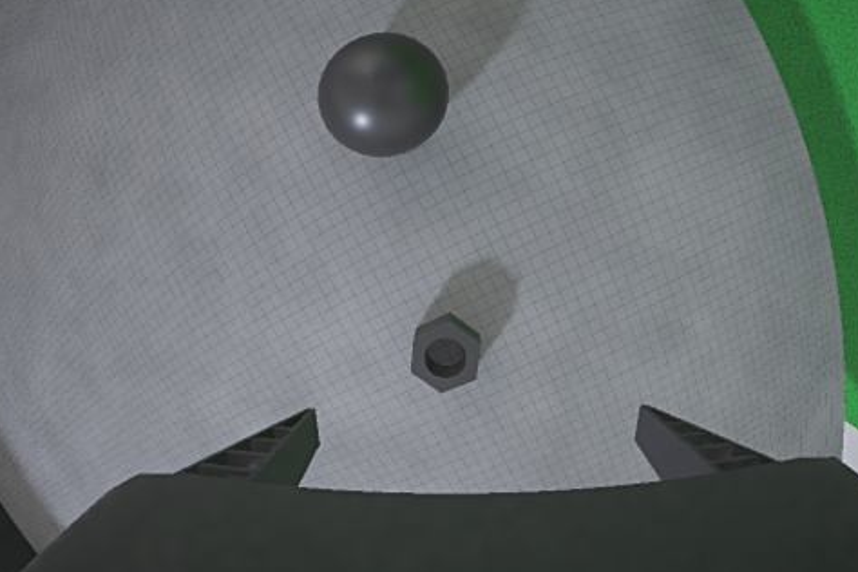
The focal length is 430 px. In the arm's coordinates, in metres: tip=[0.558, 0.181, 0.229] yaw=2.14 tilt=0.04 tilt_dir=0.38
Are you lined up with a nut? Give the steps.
Nut: at (435, 370)
Going straight down, the gripper lands at: (469, 312)
Error right in the image ≈ -0.020 m
Error up in the image ≈ -0.032 m
Image right, in the arm's axes = (cos(yaw), sin(yaw)) = (cos(2.14), sin(2.14)) = (-0.539, 0.842)
Image up, in the arm's axes = (-sin(yaw), cos(yaw)) = (-0.842, -0.539)
Move = error right · image right + error up · image up = -0.020 · (-0.539, 0.842) + (-0.032) · (-0.842, -0.539) = (0.038, 0.000) m
New position = tip + move = (0.558, 0.181) + (0.038, 0.000) = (0.596, 0.181) m
Length of the move = √(0.038² + 0.000²) = 0.038 m
Lined up (within 0.02 m)? 0.038 ≥ 0.02, so no
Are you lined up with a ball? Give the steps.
Ball: at (382, 95)
Going straight down, the gripper lands at: (469, 312)
Error right in the image ≈ -0.039 m
Error up in the image ≈ 0.114 m
Image right, in the arm's axes = (cos(yaw), sin(yaw)) = (cos(2.14), sin(2.14)) = (-0.539, 0.842)
Image up, in the arm's axes = (-sin(yaw), cos(yaw)) = (-0.842, -0.539)
Move = error right · image right + error up · image up = -0.039 · (-0.539, 0.842) + 0.114 · (-0.842, -0.539) = (-0.075, -0.094) m
New position = tip + move = (0.558, 0.181) + (-0.075, -0.094) = (0.483, 0.087) m
Length of the move = √((-0.075)² + (-0.094)²) = 0.120 m
Lined up (within 0.02 m)? 0.120 ≥ 0.02, so no
